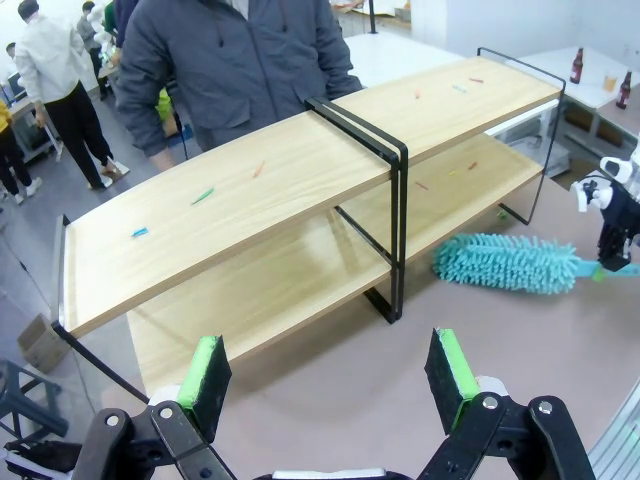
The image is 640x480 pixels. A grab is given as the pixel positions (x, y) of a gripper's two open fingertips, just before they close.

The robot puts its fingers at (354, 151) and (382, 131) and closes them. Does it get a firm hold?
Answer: Yes

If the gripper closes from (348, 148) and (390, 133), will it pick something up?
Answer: Yes

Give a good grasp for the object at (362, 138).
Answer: [[333, 145], [376, 120]]

